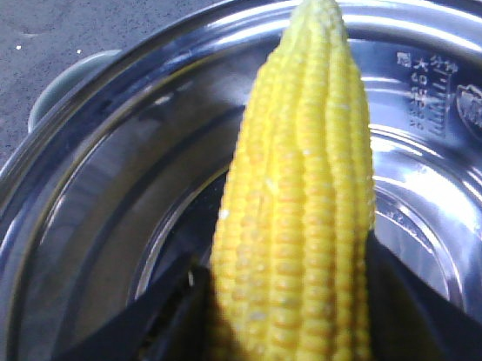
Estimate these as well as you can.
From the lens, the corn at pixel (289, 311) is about 9.1 cm away.
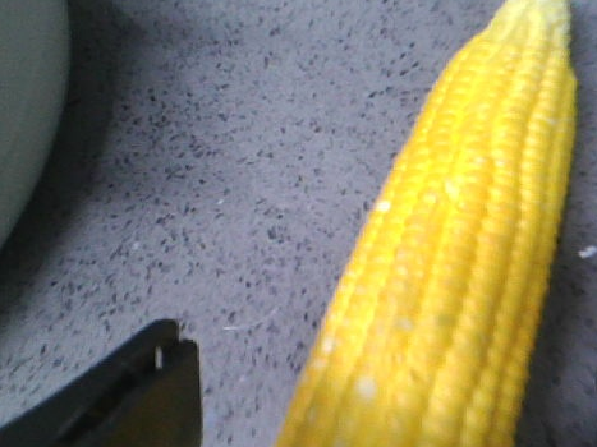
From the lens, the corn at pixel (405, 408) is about 13.0 cm away.
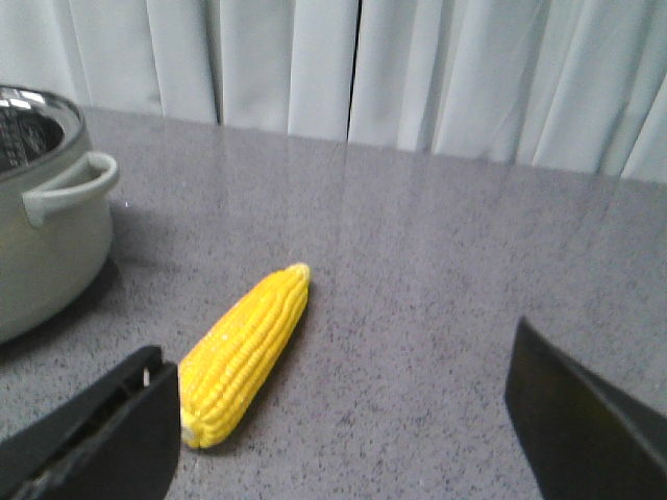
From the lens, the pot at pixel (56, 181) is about 34.5 cm away.
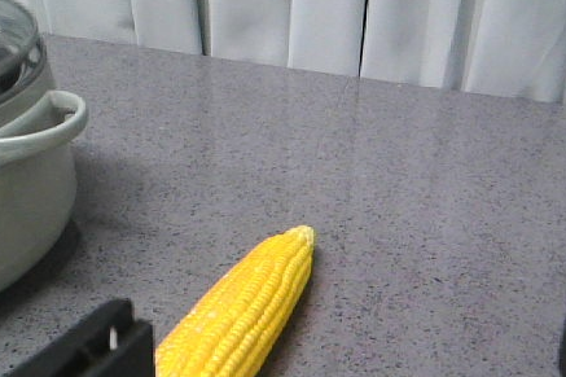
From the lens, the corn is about 32.3 cm away.
